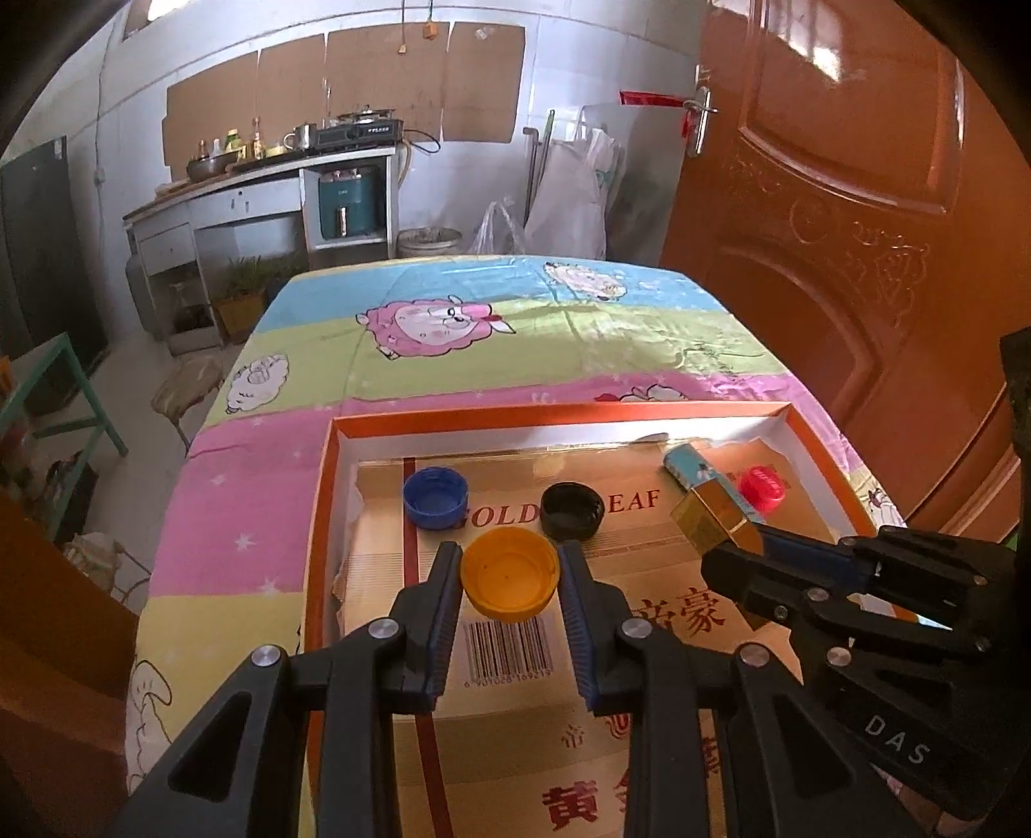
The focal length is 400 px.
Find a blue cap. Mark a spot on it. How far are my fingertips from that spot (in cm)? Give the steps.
Where the fingertips would meet: pixel (511, 554), depth ≈ 13.1 cm
Blue cap: pixel (435, 496), depth ≈ 18.5 cm
Ahead = object depth - fingertip depth = 18.5 - 13.1 = 5.4 cm
Right of the fingertips ≈ -3.6 cm
Down from the fingertips ≈ -1.3 cm
Distance = sqrt(ahead^2 + right^2 + down^2) = sqrt(5.4^2 + (-3.6)^2 + (-1.3)^2) = 6.6 cm
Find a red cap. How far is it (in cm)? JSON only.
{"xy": [760, 487], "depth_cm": 20.2}
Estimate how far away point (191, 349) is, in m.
1.36
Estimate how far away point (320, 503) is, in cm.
15.4
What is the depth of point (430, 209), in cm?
158.4
